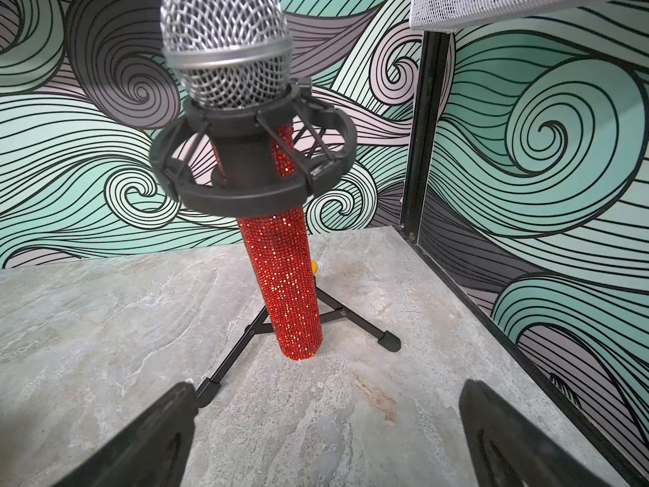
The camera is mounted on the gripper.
From where the picture was taken, point column 482, row 59 is about 35.2 cm away.
Point column 192, row 42 lies at roughly 10.1 cm from the camera.
Point column 192, row 42 lies at a distance from point column 394, row 213 of about 49.3 cm.
Between point column 645, row 447 and point column 394, row 213, the one that lies farther from the camera is point column 394, row 213.
The image puts point column 534, row 343 at a depth of 33.4 cm.
The distance from the camera to point column 69, row 64 is 36.6 cm.
